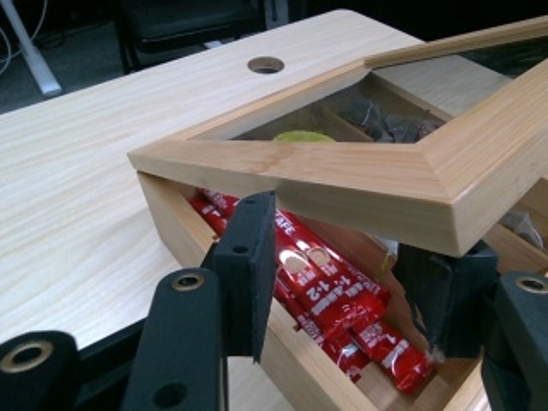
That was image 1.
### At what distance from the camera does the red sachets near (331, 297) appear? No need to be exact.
206 millimeters

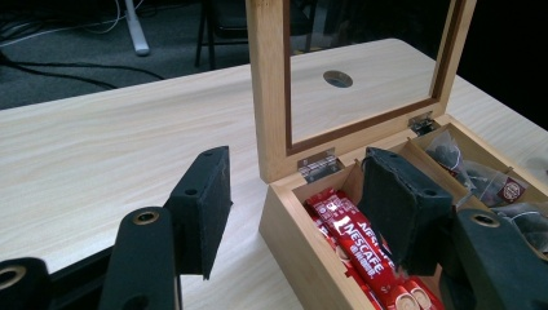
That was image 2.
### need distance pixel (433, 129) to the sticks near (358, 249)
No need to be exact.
163 millimeters

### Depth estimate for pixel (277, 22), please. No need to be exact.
160 millimeters

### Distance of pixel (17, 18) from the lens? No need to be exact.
1560 millimeters

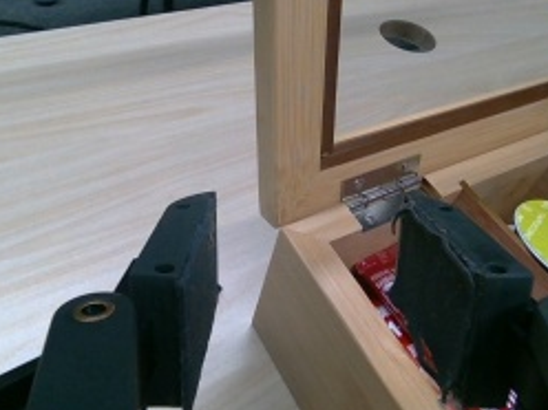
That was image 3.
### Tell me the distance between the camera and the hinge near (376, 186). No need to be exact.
182 millimeters

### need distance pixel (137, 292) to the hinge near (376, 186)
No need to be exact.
125 millimeters

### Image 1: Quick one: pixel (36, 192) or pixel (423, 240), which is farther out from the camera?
Pixel (36, 192)

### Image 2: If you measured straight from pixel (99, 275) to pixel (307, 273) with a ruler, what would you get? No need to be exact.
159 millimeters

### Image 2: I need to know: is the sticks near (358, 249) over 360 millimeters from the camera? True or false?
False

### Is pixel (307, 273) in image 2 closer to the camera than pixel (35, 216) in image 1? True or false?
True

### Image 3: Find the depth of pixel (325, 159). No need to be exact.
164 millimeters

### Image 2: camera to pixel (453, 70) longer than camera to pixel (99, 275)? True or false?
True

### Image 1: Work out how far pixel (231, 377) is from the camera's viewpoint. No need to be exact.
233 millimeters

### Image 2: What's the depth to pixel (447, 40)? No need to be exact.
264 millimeters

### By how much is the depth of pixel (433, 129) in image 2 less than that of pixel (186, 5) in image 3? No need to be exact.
1277 millimeters

